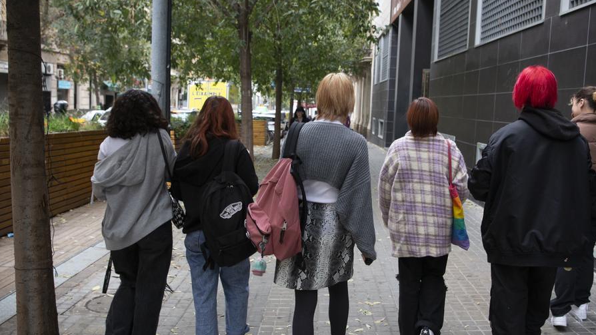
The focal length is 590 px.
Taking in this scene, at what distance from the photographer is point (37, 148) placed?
3.19 metres

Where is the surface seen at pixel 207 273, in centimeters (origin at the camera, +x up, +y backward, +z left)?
(-70, -389, 59)

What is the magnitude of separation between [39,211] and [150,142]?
0.84 meters

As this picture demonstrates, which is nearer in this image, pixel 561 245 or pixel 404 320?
pixel 561 245

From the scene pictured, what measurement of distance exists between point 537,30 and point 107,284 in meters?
7.21

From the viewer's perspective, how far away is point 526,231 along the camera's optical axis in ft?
10.8

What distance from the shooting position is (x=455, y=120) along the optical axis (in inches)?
537

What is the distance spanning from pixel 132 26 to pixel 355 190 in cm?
1067

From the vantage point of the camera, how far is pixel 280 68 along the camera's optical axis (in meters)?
19.9

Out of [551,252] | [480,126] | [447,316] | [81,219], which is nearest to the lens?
[551,252]

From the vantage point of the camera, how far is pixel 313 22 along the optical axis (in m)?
15.1

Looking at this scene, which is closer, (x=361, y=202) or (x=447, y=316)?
(x=361, y=202)

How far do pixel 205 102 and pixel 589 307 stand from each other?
3.95 m

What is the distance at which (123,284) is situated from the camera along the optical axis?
3.95 m

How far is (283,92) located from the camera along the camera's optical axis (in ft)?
103

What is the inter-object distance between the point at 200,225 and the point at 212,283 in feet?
1.32

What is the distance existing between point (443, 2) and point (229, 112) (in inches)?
532

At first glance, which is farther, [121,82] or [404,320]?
[121,82]

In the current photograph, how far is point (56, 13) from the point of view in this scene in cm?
3077

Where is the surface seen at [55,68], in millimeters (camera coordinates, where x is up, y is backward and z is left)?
(6762, -41109, 16616)

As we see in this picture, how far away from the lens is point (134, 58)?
1438 centimetres

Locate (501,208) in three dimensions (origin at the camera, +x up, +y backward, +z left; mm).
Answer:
(-235, -3371, -1171)

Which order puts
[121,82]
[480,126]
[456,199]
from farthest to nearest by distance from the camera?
1. [121,82]
2. [480,126]
3. [456,199]
